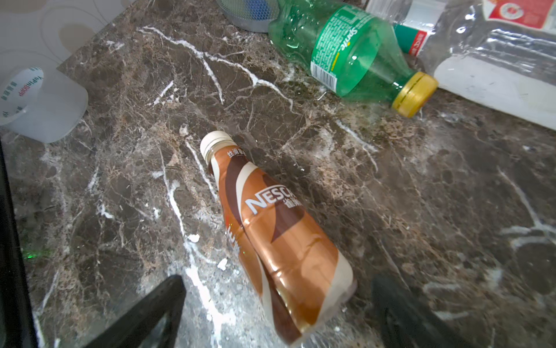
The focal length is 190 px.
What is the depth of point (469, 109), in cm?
17.3
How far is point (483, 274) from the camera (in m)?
0.137
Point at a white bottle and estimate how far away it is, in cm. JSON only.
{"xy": [483, 45], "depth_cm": 13.6}
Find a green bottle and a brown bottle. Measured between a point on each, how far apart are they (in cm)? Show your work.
Green bottle: pixel (325, 34), depth ≈ 16.0 cm
Brown bottle: pixel (300, 272), depth ≈ 10.5 cm
Gap in the image plane ≈ 15.9 cm
Depth gap = 16.0 - 10.5 = 5.5 cm
Total distance = √(gap in the image plane² + depth gap²) = √(15.9² + 5.5²) = 16.8 cm
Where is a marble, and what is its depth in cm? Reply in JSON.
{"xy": [429, 193], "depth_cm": 16.0}
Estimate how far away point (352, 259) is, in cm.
15.7
